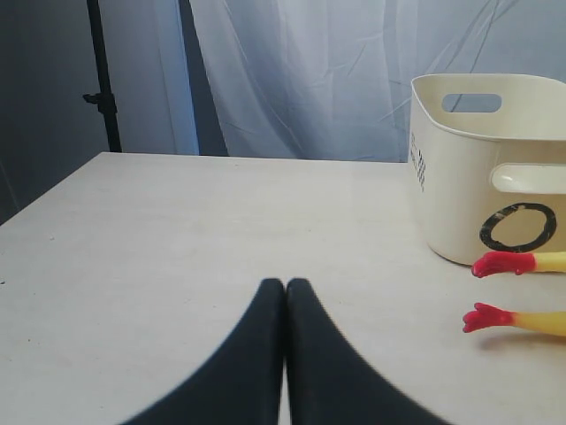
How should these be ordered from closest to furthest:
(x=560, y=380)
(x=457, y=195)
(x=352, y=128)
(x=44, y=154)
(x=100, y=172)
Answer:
1. (x=560, y=380)
2. (x=457, y=195)
3. (x=100, y=172)
4. (x=352, y=128)
5. (x=44, y=154)

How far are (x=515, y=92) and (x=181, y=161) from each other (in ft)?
1.62

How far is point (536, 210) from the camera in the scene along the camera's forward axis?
398 millimetres

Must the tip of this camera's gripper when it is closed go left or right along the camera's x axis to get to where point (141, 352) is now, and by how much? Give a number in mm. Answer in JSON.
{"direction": "left", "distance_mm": 116}

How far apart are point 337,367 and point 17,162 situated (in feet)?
4.27

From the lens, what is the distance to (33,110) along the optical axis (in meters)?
1.07

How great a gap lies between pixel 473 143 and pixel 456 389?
0.20m

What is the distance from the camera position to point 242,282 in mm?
433

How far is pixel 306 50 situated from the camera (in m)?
0.80

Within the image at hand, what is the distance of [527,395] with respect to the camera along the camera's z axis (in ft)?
1.03

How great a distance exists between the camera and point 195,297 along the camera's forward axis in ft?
1.37

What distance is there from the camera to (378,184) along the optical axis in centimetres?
61.4

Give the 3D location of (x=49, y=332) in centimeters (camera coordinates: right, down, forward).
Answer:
(-20.1, 12.1, 38.2)

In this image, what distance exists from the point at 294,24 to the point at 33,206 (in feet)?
1.70

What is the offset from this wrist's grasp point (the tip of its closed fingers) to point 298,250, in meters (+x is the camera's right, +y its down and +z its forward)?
(0.017, 0.031, 0.359)

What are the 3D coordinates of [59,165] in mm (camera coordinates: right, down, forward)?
(-577, -72, 1141)

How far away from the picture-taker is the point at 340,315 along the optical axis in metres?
0.39

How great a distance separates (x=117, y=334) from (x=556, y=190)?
1.321ft

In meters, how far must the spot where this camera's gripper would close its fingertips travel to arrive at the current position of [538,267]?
0.27

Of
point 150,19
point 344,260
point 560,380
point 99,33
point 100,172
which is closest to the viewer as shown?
point 560,380

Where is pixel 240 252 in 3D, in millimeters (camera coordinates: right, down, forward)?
(-46, 66, 479)

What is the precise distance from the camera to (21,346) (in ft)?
1.21

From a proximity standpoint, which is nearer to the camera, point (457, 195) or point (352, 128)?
point (457, 195)

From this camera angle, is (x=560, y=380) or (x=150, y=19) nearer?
(x=560, y=380)

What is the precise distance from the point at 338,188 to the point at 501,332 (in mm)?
289

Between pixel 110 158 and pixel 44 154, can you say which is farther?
pixel 44 154

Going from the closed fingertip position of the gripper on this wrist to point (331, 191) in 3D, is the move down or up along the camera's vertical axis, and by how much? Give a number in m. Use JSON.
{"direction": "up", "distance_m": 0.033}
